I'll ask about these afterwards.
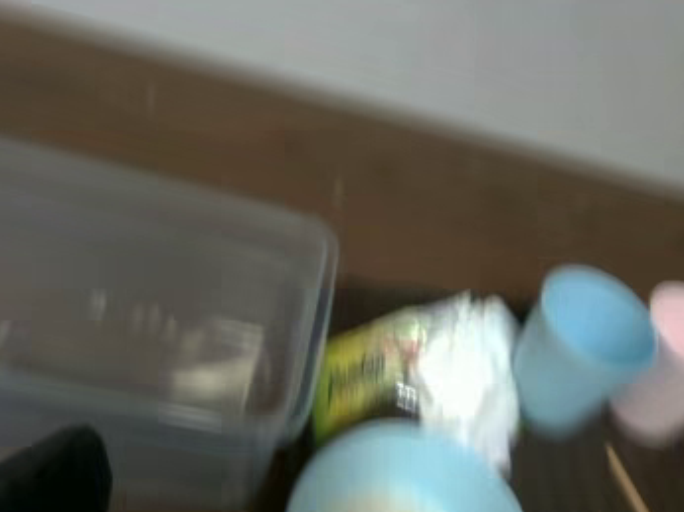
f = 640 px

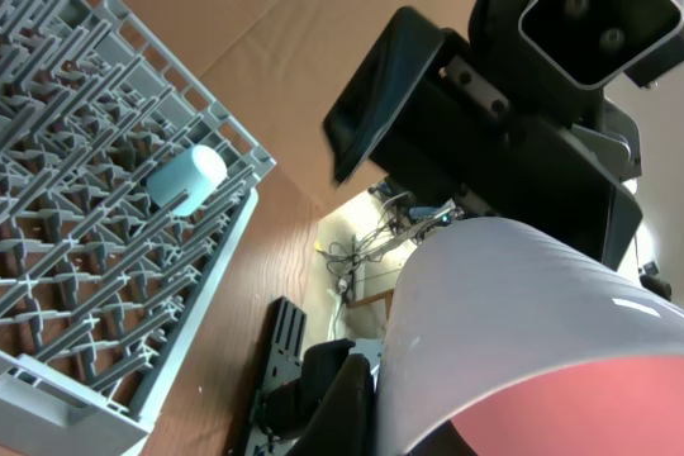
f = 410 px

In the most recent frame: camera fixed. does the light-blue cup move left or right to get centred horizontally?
right
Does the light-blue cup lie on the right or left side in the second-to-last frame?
right
